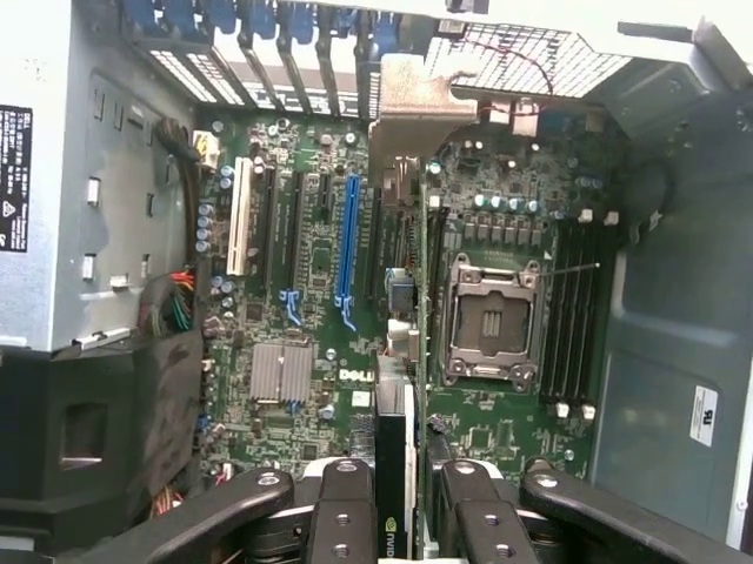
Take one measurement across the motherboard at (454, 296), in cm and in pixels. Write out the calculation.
Actual size: about 30.5 cm
Opposite edges: (209, 293), (607, 299)
Size in the image = sqrt((607 - 209)^2 + (299 - 293)^2) = 398 px
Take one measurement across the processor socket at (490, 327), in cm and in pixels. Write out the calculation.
Actual size: about 8.3 cm
Opposite edges: (489, 377), (493, 269)
Size in the image = sqrt((493 - 489)^2 + (377 - 269)^2) = 108 px
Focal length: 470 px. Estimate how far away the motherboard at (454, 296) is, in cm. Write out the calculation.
Depth = focal length * actual size / size in the image = 470 * 30.5 / 398 = 36.0 cm
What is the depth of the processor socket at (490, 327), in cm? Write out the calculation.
Depth = focal length * actual size / size in the image = 470 * 8.3 / 108 = 36.1 cm
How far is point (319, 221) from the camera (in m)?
0.353
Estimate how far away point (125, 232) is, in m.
0.267
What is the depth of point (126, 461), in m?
0.244
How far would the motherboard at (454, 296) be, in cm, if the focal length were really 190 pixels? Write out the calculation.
Depth = focal length * actual size / size in the image = 190 * 30.5 / 398 = 14.6 cm
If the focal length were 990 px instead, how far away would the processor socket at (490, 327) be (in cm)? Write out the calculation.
Depth = focal length * actual size / size in the image = 990 * 8.3 / 108 = 76.1 cm
